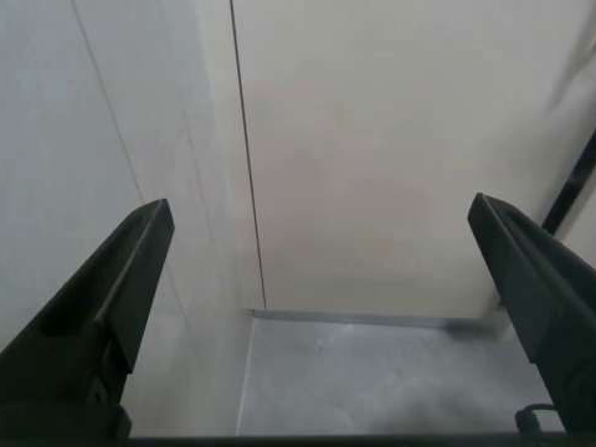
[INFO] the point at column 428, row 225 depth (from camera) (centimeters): 54
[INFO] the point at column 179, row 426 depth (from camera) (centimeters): 40
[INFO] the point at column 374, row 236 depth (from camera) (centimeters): 55
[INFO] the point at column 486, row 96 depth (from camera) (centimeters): 43
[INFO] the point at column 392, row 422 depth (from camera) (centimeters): 66
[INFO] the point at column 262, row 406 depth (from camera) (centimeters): 67
